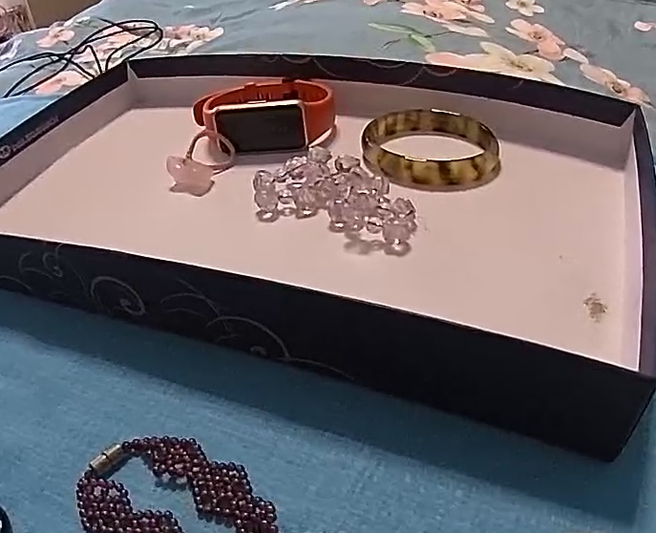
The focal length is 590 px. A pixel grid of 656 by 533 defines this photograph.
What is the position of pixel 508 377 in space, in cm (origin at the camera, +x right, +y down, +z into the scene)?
(4.3, 2.5, 13.4)

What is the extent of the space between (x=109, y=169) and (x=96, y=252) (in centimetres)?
13.3

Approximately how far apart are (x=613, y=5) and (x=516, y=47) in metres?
0.634

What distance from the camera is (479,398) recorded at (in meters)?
0.142

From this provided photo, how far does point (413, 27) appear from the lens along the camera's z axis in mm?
585

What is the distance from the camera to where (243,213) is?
23.7 centimetres

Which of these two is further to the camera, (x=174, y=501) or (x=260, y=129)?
(x=260, y=129)

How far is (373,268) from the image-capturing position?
202 mm

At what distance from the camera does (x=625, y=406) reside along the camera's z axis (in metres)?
0.122

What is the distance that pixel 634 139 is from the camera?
244 mm

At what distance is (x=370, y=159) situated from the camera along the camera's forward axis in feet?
0.846

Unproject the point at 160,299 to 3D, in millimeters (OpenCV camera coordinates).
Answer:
(-50, 9, 173)

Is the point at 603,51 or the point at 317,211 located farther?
the point at 603,51

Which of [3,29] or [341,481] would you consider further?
[3,29]

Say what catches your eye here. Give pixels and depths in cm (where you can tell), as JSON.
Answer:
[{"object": "purple bracelet", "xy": [186, 510]}, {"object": "tray", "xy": [253, 329], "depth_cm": 16.3}]

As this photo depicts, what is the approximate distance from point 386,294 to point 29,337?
126 millimetres

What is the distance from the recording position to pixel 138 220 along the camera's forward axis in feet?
0.795

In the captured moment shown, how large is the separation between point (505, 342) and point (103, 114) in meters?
0.299
